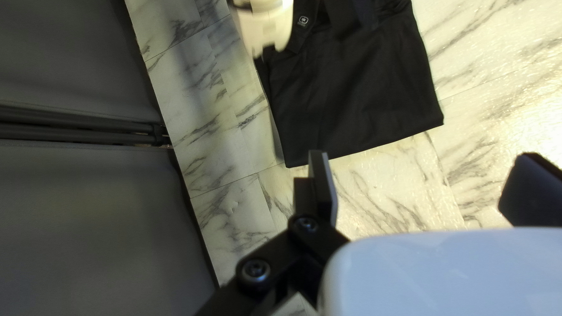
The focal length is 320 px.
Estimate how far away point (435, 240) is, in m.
0.075
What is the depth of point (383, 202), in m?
0.540
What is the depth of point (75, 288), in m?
0.399
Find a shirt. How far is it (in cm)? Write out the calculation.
Pixel: (357, 97)
Endpoints: (266, 94), (424, 47)
Size in the image = √((424 - 266)² + (94 - 47)²) = 165 px
Real size ≈ 27.7 cm
Depth = focal length · real size / size in the image = 320 · 27.7 / 165 = 53.7 cm
